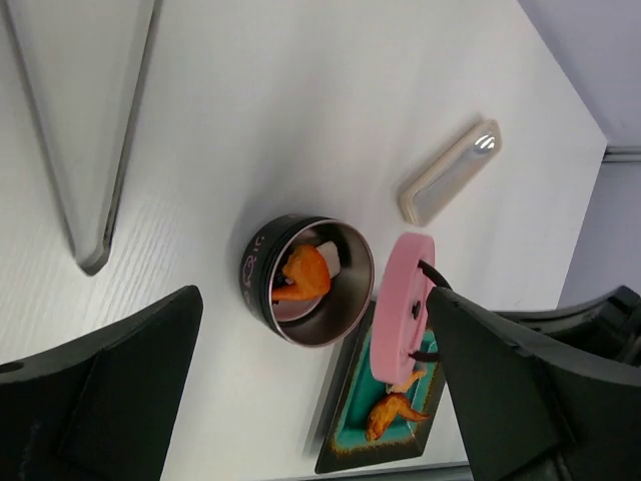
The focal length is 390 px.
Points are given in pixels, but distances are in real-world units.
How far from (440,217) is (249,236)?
28.3 centimetres

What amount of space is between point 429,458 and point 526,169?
49.7cm

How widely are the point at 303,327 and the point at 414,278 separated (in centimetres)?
13.9

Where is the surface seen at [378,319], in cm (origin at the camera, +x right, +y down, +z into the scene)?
(3.9, 5.2, 27.2)

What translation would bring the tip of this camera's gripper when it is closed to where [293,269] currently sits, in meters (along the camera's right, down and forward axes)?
(-0.023, 0.003, 0.203)

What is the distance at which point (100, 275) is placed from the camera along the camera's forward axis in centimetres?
30.0

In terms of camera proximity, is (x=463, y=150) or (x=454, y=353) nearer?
(x=454, y=353)

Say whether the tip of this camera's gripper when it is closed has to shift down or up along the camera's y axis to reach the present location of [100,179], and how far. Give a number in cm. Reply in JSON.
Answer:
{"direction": "up", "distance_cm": 6.7}

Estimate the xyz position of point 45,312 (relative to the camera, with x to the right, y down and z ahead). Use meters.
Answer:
(-0.202, 0.050, 0.282)

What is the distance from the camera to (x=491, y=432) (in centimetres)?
9.8

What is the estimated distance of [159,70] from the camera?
0.301 metres

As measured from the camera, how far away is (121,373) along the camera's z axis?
0.289 ft

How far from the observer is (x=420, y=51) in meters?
0.461

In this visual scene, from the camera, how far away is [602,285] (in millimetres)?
826

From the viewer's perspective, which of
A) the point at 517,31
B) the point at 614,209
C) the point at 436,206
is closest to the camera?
the point at 436,206

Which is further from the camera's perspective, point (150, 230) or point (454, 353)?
point (150, 230)

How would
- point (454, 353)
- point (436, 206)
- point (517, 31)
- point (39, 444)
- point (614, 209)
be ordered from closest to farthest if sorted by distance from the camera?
point (39, 444)
point (454, 353)
point (436, 206)
point (517, 31)
point (614, 209)

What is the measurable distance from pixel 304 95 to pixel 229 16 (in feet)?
0.309

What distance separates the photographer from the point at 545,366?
7.6 cm

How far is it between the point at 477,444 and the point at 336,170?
0.339m

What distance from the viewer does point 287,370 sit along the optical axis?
1.384 ft

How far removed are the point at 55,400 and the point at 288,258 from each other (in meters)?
0.295

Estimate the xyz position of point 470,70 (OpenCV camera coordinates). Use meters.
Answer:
(0.199, -0.233, 0.519)

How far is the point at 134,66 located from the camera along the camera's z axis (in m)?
0.290

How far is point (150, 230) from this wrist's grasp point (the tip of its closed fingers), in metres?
0.219

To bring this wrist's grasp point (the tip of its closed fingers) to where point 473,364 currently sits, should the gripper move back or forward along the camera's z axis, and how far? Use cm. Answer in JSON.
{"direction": "back", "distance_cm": 4.0}
